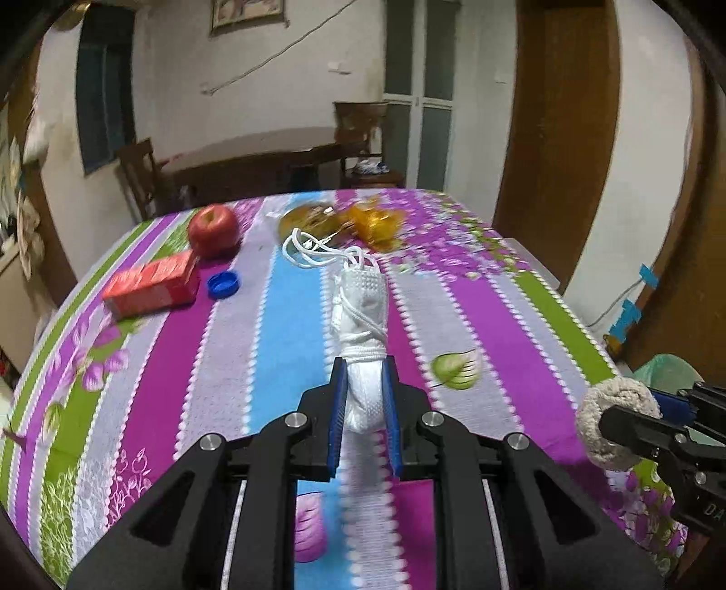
[request] Need to know the nearer one: the spot at (160,261) or the spot at (484,161). Use a full sentence.
[reply] Of the spot at (484,161) and the spot at (160,261), the one nearer the lens is the spot at (160,261).
[request] Compute the depth of the spot at (193,225) in camera coordinates. Use a full sentence.
[reply] The distance between the lens and the spot at (193,225) is 317 millimetres.
[request] Estimate the camera's range to the spot at (551,362). Use a full sentence.
[reply] From the viewpoint of this photo, the spot at (551,362) is 217 millimetres away.
